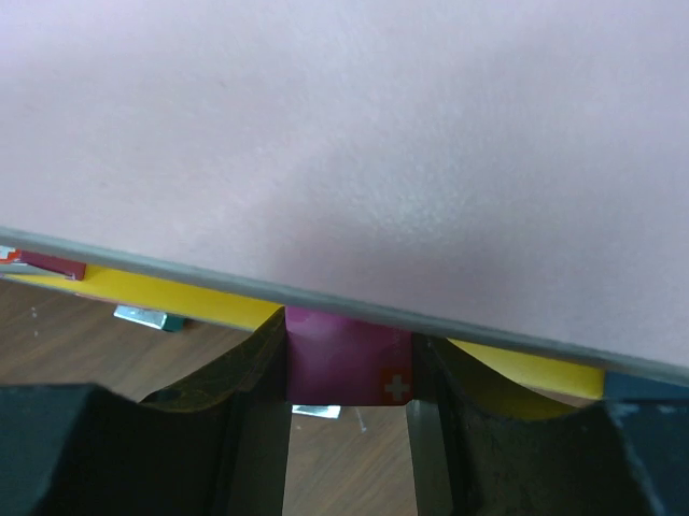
Question: my fingertips and the point at pixel (x=345, y=355): how far apart, in centimeters? Number only.
Answer: 3.3

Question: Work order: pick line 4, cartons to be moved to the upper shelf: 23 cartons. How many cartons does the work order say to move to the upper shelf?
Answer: The work order says to move 23 cartons.

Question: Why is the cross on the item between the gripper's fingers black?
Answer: It isn't black; the cross is white.

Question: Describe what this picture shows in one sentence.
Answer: A dark two-fingered gripper is around a pink item marked with a small white cross, with a large pale surface filling the upper part of the view and a yellow item partly visible behind the gripper.

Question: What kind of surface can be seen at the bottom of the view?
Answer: It is a brown surface that looks like wood.

